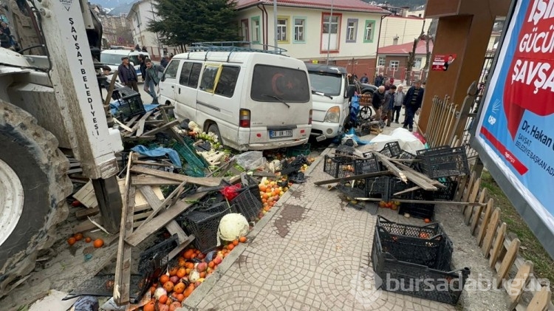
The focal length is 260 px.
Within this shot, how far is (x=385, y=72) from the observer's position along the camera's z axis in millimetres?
31203

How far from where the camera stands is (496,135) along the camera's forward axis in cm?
380

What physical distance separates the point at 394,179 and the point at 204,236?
3027 mm

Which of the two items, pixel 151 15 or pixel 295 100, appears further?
pixel 151 15

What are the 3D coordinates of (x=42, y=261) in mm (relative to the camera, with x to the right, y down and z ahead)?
(-2760, 1252, 3051)

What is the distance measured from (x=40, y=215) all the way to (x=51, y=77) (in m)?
1.33

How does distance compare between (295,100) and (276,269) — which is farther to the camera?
(295,100)

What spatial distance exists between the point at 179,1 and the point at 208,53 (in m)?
19.4

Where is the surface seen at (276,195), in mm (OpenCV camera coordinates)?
(-7, 727, 4727)

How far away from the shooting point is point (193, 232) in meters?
3.26

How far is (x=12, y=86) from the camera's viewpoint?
2.75 meters

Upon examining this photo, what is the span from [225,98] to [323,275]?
3930 millimetres

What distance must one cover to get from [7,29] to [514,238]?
838 cm

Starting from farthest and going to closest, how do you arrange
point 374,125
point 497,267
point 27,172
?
point 374,125 > point 497,267 > point 27,172

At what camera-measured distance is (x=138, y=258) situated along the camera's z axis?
10.6 ft

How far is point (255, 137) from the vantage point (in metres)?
5.48

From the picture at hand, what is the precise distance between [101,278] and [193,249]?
3.26ft

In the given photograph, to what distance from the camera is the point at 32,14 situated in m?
2.31

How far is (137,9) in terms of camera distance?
132ft

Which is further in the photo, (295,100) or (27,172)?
(295,100)

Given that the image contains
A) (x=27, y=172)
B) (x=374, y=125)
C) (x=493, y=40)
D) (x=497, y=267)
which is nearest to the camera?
(x=27, y=172)

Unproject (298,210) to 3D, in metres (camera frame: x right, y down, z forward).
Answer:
(0.35, 0.90, 4.26)

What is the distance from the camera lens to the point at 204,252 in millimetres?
3273
